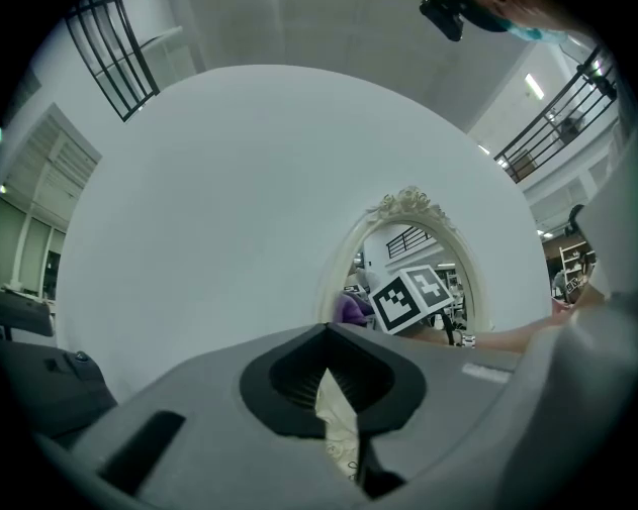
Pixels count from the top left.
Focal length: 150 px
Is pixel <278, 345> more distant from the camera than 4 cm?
Yes
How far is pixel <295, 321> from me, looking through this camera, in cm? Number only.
29.7
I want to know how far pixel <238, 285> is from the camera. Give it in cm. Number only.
29.9
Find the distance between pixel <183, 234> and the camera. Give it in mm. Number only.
302
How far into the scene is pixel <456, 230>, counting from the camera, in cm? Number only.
37.7
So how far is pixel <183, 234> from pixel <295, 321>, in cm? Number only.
33.9
